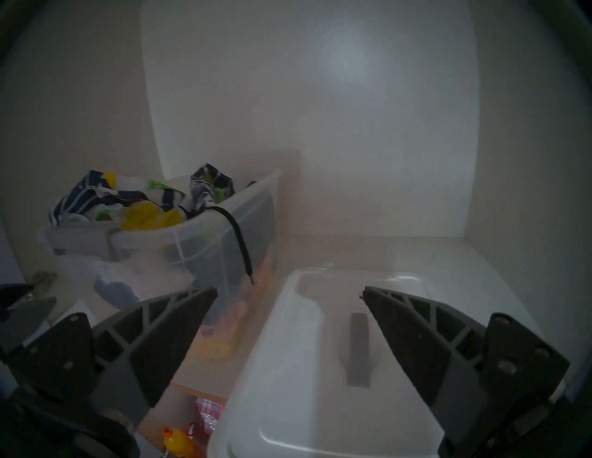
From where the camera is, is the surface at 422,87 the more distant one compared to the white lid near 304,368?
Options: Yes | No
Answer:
Yes
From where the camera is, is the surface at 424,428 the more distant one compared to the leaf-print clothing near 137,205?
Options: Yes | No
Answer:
No
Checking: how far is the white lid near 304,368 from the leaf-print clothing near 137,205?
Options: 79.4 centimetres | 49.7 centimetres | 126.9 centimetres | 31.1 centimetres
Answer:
31.1 centimetres
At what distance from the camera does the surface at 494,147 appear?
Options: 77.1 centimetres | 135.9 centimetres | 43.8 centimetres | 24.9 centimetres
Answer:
43.8 centimetres
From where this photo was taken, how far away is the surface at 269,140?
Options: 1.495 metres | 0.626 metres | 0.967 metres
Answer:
0.626 metres
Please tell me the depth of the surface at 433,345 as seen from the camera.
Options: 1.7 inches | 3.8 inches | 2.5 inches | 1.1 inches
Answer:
2.5 inches
